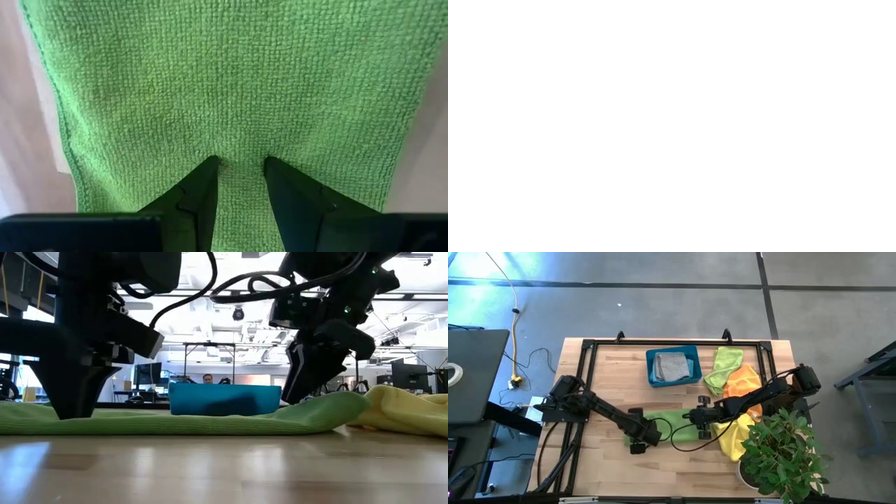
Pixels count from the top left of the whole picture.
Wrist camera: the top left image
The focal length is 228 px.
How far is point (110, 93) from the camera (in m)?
0.09
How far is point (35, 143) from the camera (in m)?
0.11
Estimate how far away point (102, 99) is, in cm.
9.4
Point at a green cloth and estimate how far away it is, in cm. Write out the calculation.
Position in the image: (230, 92)
Endpoints: (60, 126), (408, 126)
Apparent size = 408 - 60 = 348 px
Actual size ≈ 14.6 cm
Distance = focal length × actual size / apparent size = 228 × 14.6 / 348 = 9.6 cm
